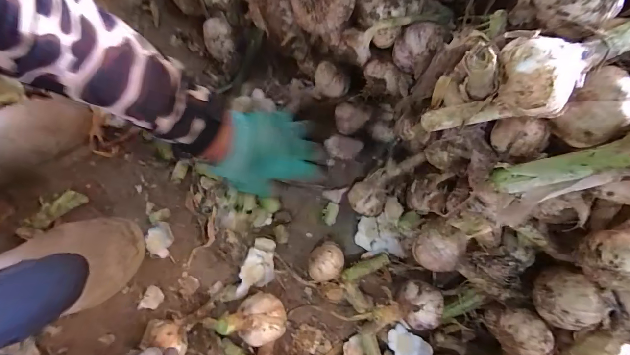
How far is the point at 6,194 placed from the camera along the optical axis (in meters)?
0.40

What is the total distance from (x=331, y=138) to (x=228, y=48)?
185 mm

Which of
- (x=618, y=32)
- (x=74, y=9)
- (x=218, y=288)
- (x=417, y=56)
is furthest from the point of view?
(x=218, y=288)

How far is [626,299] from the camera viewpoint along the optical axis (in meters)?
0.23

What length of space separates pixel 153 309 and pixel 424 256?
33.1 centimetres

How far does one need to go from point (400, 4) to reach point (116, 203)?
1.336 feet

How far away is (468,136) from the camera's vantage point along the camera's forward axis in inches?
9.31

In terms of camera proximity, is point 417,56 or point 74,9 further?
point 417,56

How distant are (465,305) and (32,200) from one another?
55.7 centimetres

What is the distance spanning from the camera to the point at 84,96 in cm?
22.5

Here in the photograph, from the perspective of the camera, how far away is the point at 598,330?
24.9 cm

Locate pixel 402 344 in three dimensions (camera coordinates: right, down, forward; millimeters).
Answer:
(98, 187, 348)

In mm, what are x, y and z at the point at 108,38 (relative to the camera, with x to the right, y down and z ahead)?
(-142, -95, 213)

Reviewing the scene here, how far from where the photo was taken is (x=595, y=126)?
0.19m

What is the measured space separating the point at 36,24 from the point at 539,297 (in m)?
0.42

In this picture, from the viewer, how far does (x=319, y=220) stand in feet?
1.29

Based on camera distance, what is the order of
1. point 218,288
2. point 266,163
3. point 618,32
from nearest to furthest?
1. point 618,32
2. point 266,163
3. point 218,288

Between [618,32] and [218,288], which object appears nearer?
[618,32]

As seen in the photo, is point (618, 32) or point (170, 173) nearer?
point (618, 32)

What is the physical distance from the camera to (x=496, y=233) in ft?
0.89

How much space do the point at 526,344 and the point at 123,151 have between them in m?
0.50

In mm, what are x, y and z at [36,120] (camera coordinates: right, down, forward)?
(-344, -70, 383)

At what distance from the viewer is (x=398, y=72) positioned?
0.32 meters
